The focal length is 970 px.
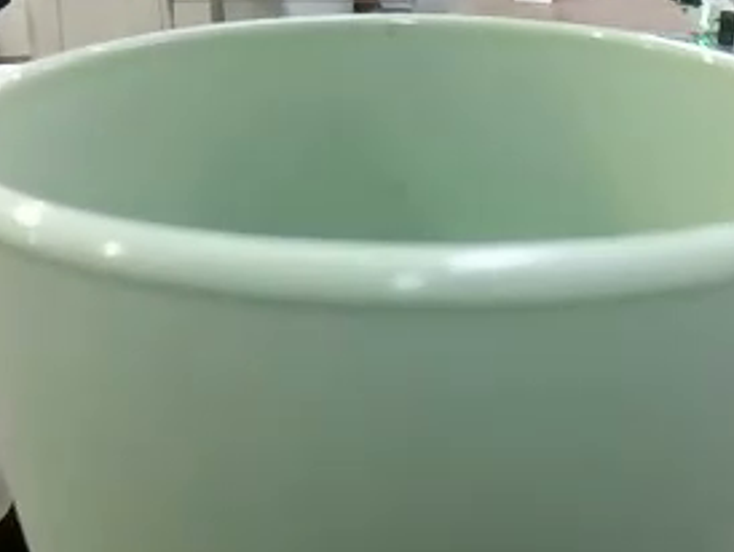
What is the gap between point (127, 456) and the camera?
58mm

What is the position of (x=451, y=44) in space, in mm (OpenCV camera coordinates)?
(10, -28, 112)

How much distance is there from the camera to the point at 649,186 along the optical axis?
0.346 feet

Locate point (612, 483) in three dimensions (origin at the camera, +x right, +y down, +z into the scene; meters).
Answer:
(0.015, 0.013, 0.057)

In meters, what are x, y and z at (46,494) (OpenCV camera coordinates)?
(-0.023, 0.016, 0.067)

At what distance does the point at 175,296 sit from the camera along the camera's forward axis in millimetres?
51

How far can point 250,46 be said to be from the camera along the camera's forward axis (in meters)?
0.108

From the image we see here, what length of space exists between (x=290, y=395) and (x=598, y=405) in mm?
17

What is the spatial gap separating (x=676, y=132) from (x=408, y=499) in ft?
0.206

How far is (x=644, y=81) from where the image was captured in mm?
103

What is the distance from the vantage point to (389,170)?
0.388 ft

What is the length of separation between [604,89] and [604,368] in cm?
6.3

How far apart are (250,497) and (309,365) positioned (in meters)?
0.011

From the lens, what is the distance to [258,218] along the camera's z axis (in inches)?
4.53

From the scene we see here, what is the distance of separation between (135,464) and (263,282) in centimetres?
1.7

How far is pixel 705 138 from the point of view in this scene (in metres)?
0.098

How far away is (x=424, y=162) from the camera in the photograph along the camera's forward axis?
118mm
